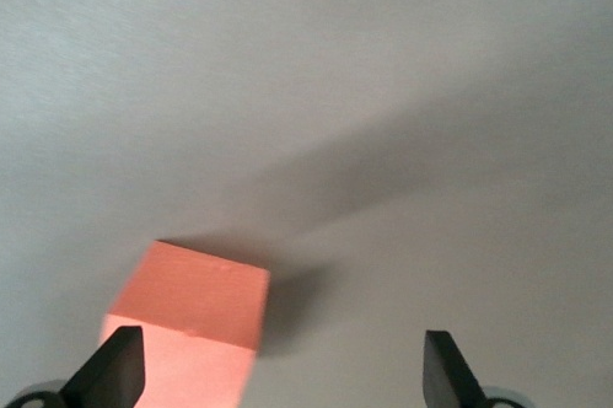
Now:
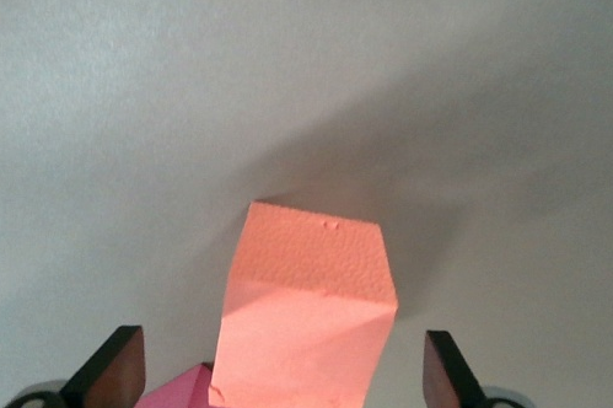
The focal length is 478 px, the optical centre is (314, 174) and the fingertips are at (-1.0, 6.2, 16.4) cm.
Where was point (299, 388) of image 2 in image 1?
out of view
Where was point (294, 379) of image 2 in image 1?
[165, 406]
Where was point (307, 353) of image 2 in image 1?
[176, 385]
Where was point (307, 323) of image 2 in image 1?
[176, 359]
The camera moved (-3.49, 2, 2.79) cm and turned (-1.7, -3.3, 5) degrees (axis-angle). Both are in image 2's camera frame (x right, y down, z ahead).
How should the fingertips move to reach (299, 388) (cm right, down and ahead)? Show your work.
In image 1: out of view, so can't triangulate
Estimated depth ≈ 17.8 cm
Right of the camera = (x - centre x) * depth / focal length = (299 - 314) * 17.8 / 478 = -0.6 cm
Down from the camera = (y - centre y) * depth / focal length = (388 - 174) * 17.8 / 478 = 8.0 cm
From the fingertips = (right, down, depth) - fingertips = (-0.6, 8.0, 17.8) - (-1.0, 6.2, 16.4) = (0.4, 1.8, 1.4) cm
Between the fingers? no
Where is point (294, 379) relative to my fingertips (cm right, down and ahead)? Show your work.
In image 1: (165, 406)
Lens distortion: small
Corrected for the turn = (165, 406) rotated by (1.7, 3.3, -5) degrees = (216, 396)
Parallax in x = 216 - 294 = -78 px
Pixels from centre = 216 - 314 = -98 px
Depth = (focal length * move right - pixels from centre * move ahead) / parallax = (478 * (-3.49) - (-98) * 2.79) / (-78) = (-1668.22 - (-273.42)) / (-78) = -1394.8 / (-78) = 17.9 cm
Right of the camera = (x - centre x) * depth / focal length = (294 - 314) * 17.9 / 478 = -0.7 cm
Down from the camera = (y - centre y) * depth / focal length = (379 - 174) * 17.9 / 478 = 7.7 cm
From the fingertips = (right, down, depth) - fingertips = (-0.7, 7.7, 17.9) - (-1.0, 6.2, 16.4) = (0.3, 1.5, 1.5) cm
Between the fingers? maybe
